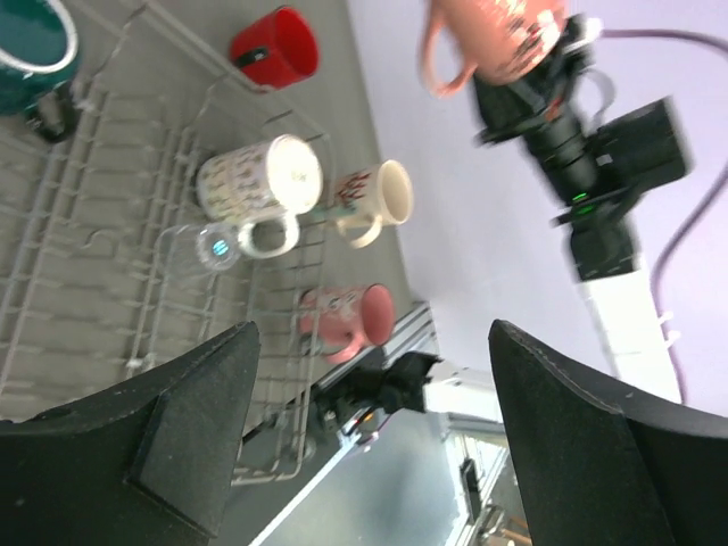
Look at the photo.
- Suppose the camera faces due south. Is the dark teal mug @ (39, 34) on the east or west side of the small salmon mug @ (357, 313)?
- East
- Suppose the robot spins its wrist half a turn around the camera's viewing axis. Would the dark teal mug @ (39, 34) then appear right or left of the small salmon mug @ (357, 313)?
- Right
